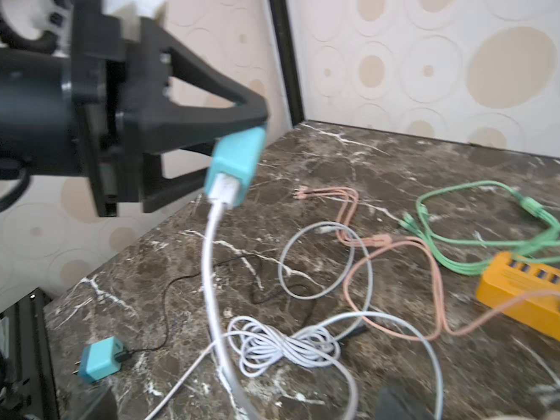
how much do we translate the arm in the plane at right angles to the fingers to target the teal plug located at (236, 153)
Left: 0.3 centimeters; up: 5.5 centimeters.

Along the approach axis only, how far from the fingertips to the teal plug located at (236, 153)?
10.3 centimeters.

